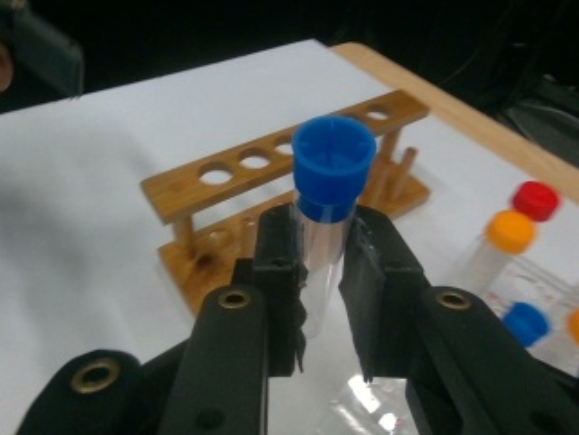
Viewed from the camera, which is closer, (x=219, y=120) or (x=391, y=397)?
(x=391, y=397)

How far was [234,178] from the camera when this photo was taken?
0.823 ft

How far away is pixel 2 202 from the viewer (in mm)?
331

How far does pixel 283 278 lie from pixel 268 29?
1.42 m

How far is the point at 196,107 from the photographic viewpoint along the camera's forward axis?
458 millimetres

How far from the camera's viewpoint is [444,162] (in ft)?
1.39

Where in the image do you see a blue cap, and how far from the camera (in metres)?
(333, 171), 0.068 metres

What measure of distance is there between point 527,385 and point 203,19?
4.028 ft

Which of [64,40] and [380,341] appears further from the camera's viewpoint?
[64,40]

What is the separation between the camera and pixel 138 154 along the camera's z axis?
39.1cm

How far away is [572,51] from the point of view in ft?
5.89

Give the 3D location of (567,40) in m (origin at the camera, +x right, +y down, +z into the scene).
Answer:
(1.254, -0.797, 1.786)

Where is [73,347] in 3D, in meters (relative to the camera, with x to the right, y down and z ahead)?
(-0.141, 0.085, 0.253)

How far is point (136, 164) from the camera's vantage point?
38.1cm

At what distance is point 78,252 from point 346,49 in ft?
1.70

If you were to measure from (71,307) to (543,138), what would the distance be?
6.088 feet

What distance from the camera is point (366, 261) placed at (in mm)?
84
